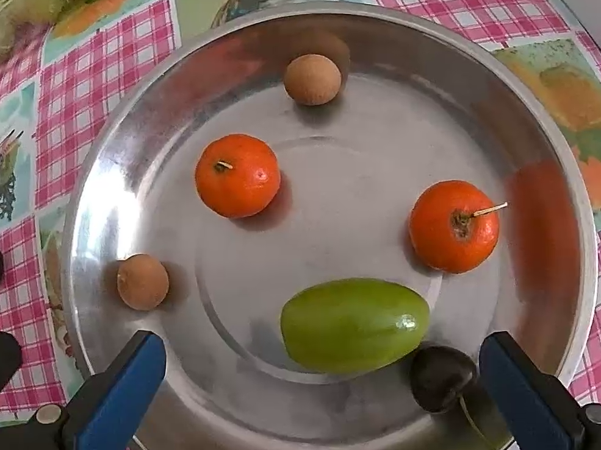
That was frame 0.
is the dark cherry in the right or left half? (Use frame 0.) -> right
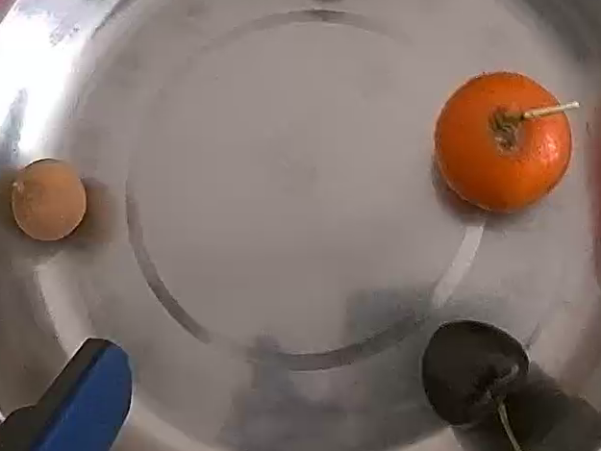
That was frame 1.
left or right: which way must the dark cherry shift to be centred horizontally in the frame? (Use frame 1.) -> left
